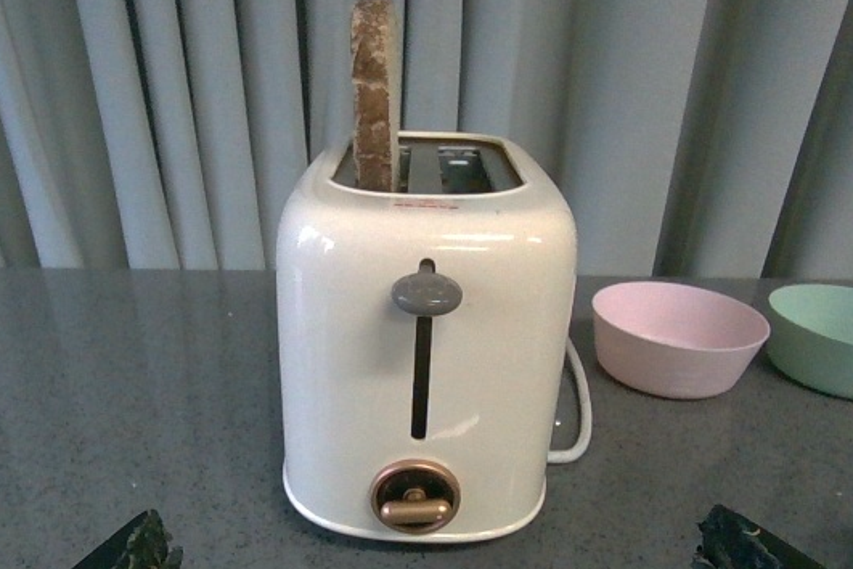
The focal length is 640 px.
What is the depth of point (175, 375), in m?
0.47
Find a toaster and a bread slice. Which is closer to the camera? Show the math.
Toaster: pixel (424, 293), depth ≈ 21.3 cm
Bread slice: pixel (375, 23), depth ≈ 27.8 cm
Compare the depths: 21.3 < 27.8
Answer: toaster
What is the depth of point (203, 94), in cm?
56.8
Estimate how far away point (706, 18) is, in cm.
53.3
